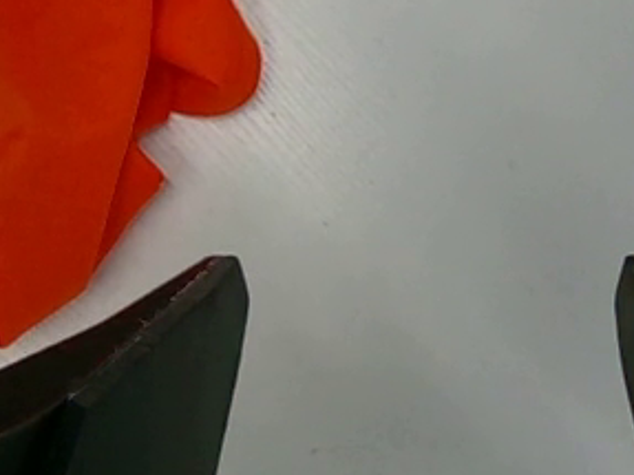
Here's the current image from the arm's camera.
depth of pixel (467, 166) ... 35.8 cm.
sensor-to-pixel (491, 16) distance ... 35.4 cm.
pixel (290, 246) → pixel (252, 308) length ... 2.8 cm.
camera depth of pixel (252, 308) ... 35.4 cm.
